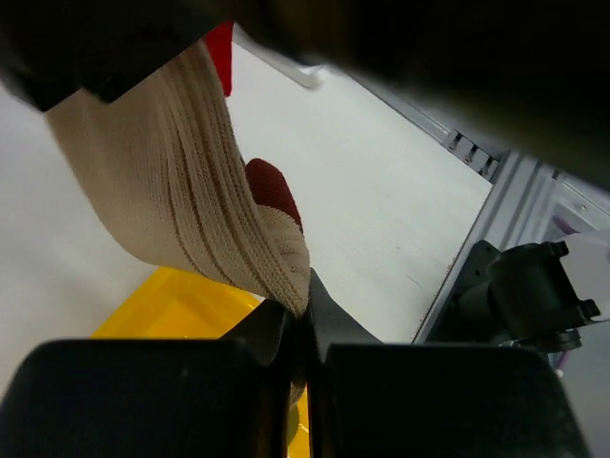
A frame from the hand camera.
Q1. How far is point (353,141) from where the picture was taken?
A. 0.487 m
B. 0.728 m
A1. A

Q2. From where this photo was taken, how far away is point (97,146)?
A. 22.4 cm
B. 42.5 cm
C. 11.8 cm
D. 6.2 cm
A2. C

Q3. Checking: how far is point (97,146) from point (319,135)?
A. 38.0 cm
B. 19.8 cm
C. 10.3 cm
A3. A

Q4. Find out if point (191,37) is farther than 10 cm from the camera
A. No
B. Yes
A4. A

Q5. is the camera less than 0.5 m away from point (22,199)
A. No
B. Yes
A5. B

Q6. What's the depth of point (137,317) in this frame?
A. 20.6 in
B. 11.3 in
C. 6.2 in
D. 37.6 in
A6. B

